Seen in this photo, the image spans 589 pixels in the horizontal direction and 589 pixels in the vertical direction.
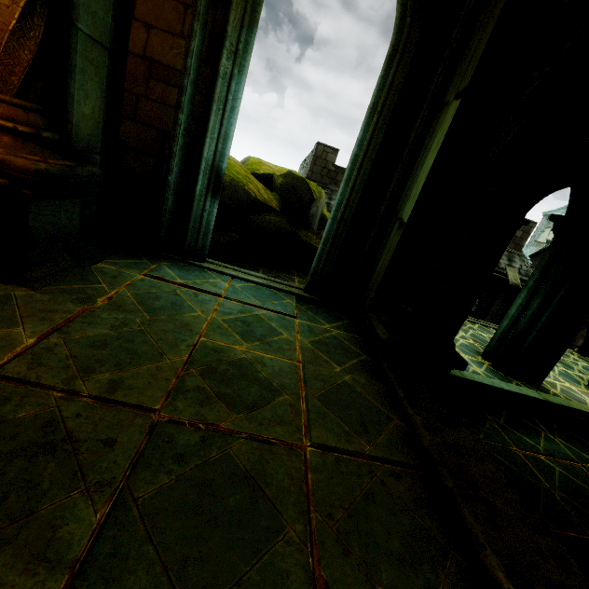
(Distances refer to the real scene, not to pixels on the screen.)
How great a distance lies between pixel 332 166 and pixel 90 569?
18124 millimetres

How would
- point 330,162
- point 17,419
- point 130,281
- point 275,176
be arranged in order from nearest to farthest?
point 17,419 < point 130,281 < point 275,176 < point 330,162

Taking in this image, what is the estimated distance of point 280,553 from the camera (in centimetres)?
158

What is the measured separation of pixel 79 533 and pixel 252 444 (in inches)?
40.5

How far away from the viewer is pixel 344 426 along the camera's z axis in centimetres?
251

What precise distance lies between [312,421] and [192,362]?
1182 mm

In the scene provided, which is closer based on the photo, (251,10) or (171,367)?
(171,367)

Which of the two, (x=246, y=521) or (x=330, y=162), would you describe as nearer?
(x=246, y=521)

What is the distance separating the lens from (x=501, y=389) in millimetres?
5264

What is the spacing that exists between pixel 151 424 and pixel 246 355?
119 cm

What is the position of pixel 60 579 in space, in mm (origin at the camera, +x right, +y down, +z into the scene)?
(-960, 1165, 1221)

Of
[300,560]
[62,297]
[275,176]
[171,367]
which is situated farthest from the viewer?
[275,176]

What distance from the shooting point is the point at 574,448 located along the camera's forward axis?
16.1ft

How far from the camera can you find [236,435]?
2.15 metres

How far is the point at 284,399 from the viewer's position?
8.68 ft

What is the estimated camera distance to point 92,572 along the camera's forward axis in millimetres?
1289

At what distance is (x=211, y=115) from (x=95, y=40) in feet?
4.55

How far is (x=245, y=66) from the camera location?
407 cm

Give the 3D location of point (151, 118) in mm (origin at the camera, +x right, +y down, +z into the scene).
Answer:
(-1933, -2368, 4029)

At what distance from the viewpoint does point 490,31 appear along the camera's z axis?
3.26m

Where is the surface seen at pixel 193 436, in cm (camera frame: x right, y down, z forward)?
(-70, 98, 205)

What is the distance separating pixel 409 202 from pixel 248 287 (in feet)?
8.69

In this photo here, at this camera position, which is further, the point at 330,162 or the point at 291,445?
the point at 330,162
